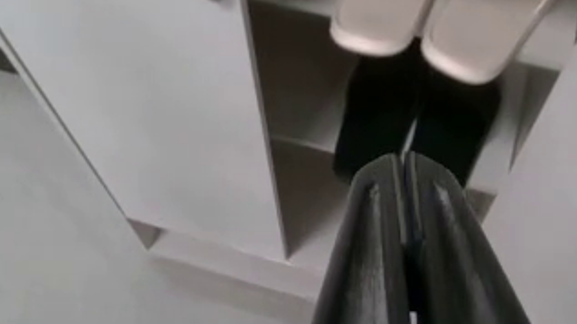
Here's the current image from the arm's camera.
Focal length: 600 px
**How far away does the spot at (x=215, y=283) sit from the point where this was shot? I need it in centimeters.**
108.8

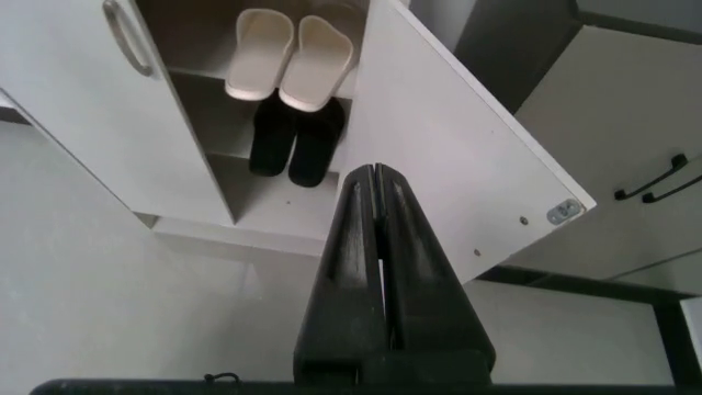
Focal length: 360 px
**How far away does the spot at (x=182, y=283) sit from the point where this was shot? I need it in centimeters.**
102.6

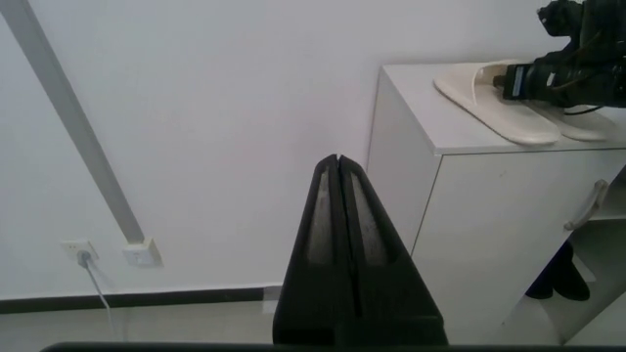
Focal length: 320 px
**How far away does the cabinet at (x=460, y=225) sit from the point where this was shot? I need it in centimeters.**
42.1

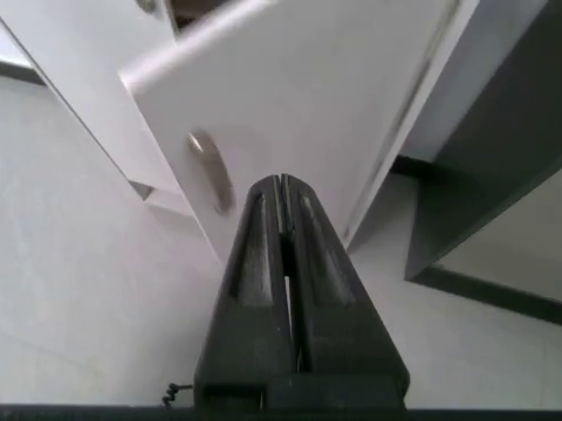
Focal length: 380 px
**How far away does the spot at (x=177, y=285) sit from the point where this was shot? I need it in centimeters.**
99.3

